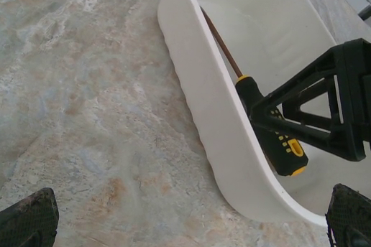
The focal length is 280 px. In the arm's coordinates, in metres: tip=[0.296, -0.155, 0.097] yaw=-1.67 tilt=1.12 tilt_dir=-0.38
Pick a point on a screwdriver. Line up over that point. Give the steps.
Screwdriver: at (250, 93)
Spot straight below the gripper: (114, 236)
Error right in the image: about 0.101 m
Error up in the image: about 0.120 m
Image right, in the arm's axes = (cos(yaw), sin(yaw)) = (cos(-1.67), sin(-1.67)) = (-0.099, -0.995)
Image up, in the arm's axes = (-sin(yaw), cos(yaw)) = (0.995, -0.099)
Move = error right * image right + error up * image up = 0.101 * (-0.099, -0.995) + 0.120 * (0.995, -0.099) = (0.109, -0.112) m
Target = tip + move = (0.296, -0.155) + (0.109, -0.112) = (0.405, -0.267) m
Length of the move = sqrt(0.109^2 + (-0.112)^2) = 0.156 m
Lined up before moving (within 0.02 m)? 0.156 >= 0.02, so no
